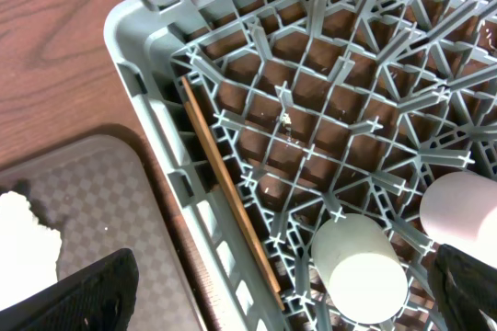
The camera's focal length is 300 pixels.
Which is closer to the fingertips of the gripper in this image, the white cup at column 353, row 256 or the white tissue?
the white cup
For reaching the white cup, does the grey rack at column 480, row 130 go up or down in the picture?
down
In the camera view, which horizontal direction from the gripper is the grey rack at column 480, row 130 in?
right
